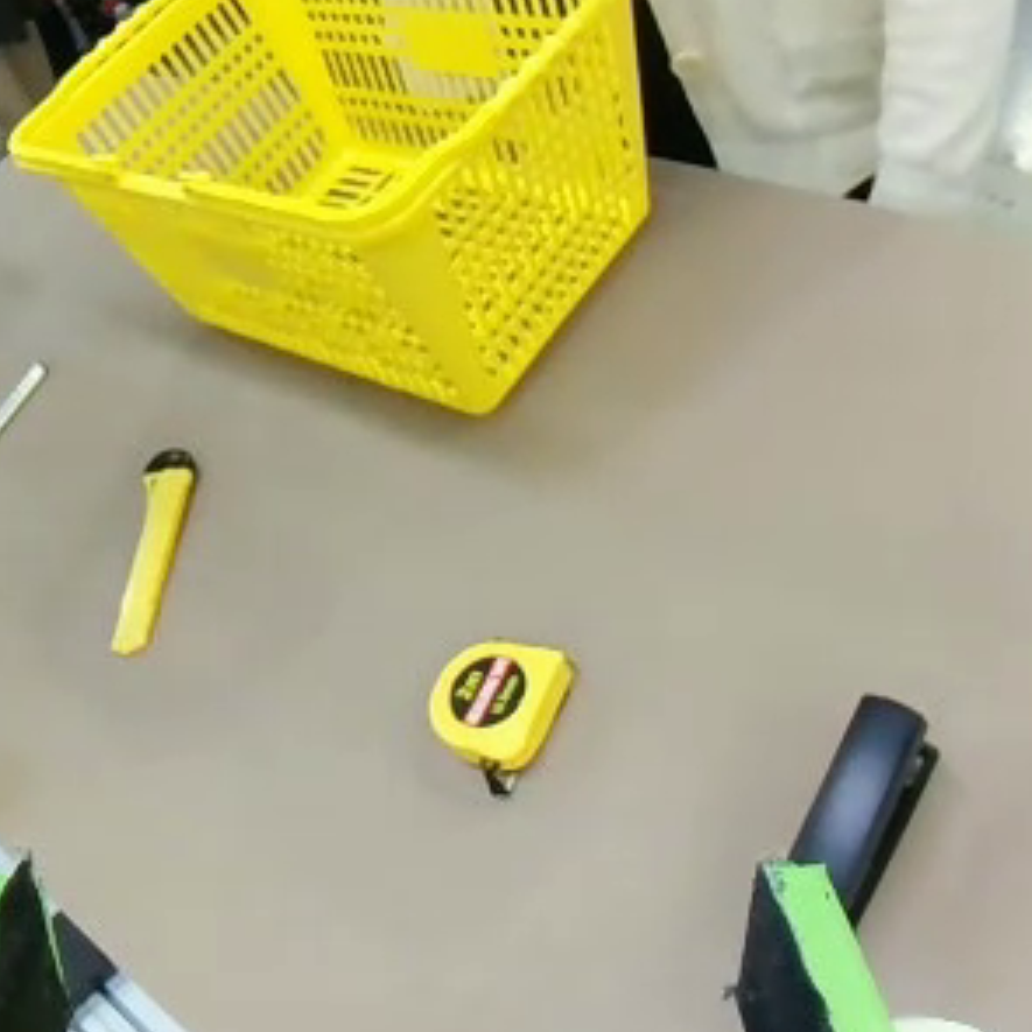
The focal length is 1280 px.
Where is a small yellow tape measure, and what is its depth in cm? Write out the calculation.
Pixel: (498, 697)
Opposite edges: (469, 756), (524, 646)
Span in pixels = √((524 - 469)² + (756 - 646)²) = 123 px
Physical span ≈ 5.7 cm
Depth = focal length · physical span / span in pixels = 1280 · 5.7 / 123 = 59.3 cm
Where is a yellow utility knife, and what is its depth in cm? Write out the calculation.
Pixel: (169, 477)
Opposite edges: (121, 651), (177, 452)
Span in pixels = √((177 - 121)² + (651 - 452)²) = 207 px
Physical span ≈ 13.6 cm
Depth = focal length · physical span / span in pixels = 1280 · 13.6 / 207 = 84.1 cm
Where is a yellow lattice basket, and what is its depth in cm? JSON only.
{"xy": [358, 138], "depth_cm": 91.2}
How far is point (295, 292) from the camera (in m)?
0.726
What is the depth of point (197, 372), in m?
0.938
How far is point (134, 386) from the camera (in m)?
0.978
